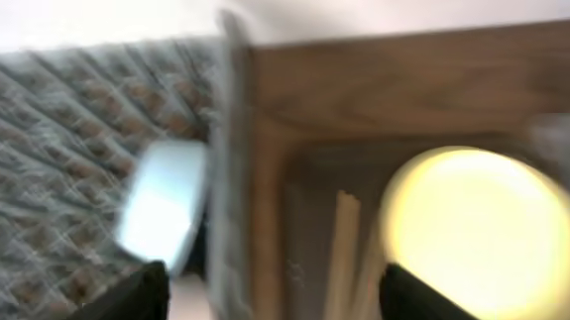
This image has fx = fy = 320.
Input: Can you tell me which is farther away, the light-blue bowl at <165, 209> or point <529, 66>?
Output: point <529, 66>
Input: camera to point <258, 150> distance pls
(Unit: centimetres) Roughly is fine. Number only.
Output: 38
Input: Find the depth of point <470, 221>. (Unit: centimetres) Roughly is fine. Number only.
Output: 34
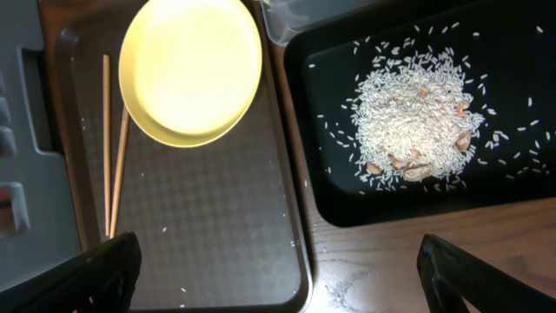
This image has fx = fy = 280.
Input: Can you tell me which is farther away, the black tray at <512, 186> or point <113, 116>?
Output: point <113, 116>
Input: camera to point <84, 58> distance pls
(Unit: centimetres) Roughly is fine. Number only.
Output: 38
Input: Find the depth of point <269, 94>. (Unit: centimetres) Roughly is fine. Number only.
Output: 31
